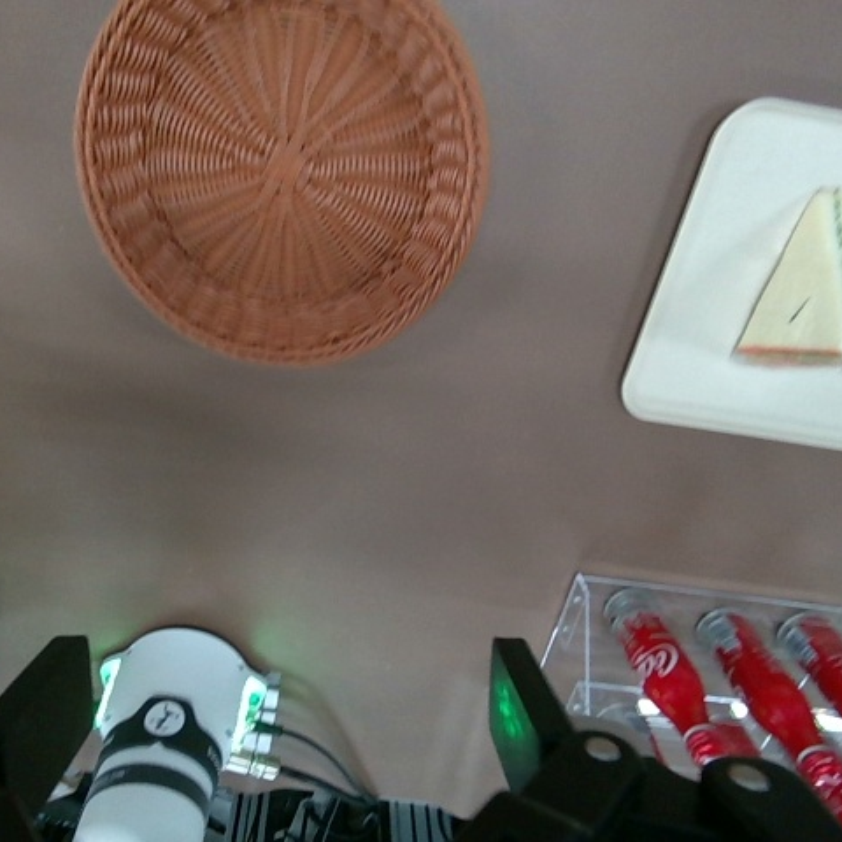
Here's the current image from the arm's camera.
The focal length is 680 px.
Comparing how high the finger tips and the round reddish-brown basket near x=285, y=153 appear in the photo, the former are lower.
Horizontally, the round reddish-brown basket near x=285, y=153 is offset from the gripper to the left.
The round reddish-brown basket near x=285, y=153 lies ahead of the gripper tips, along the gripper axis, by 16 inches.
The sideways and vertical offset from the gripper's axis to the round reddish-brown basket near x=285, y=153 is 1 inch to the left and 8 inches up.
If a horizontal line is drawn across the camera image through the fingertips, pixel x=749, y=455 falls above it.
